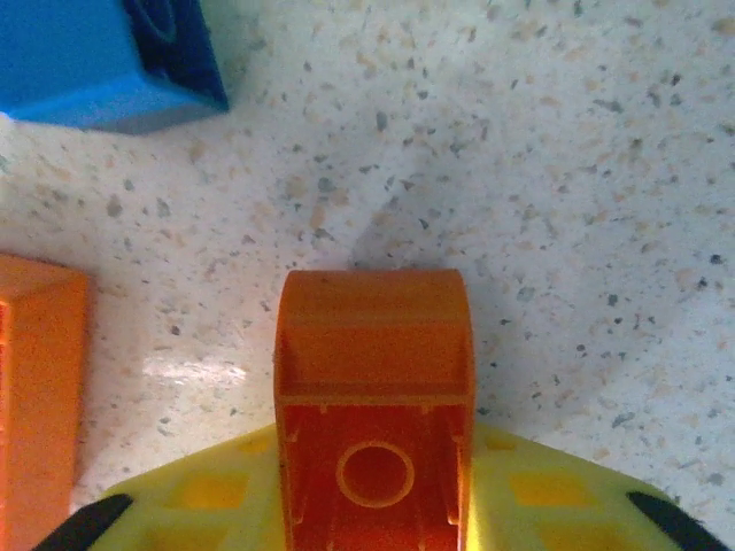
Query: Name the horizontal side of the gripper, as seen in the picture, where the blue lego at (98, 57) is.
Result: left
Query: In this image, would the curved orange lego at (373, 390) be right or left of the blue lego at (98, 57)?
Result: right
Query: Where the curved orange lego at (373, 390) is the reference, is the long orange lego at (35, 390) right or left of it in the photo?
Result: left
Query: Which way does the long orange lego at (35, 390) need to move relative to the camera to reach the blue lego at (98, 57), farther or closer?
Result: closer
